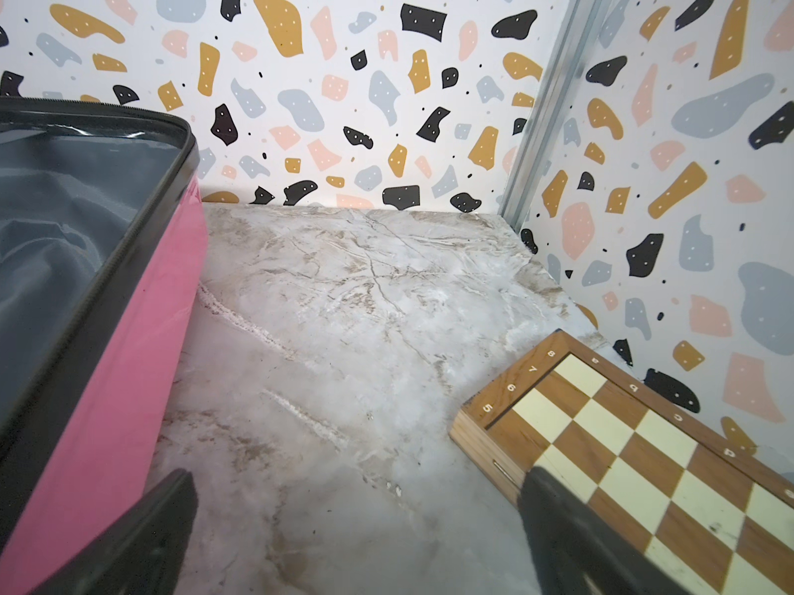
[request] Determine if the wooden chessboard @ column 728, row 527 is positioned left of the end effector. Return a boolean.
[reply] false
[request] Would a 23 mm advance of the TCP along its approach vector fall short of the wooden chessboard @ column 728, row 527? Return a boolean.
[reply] true
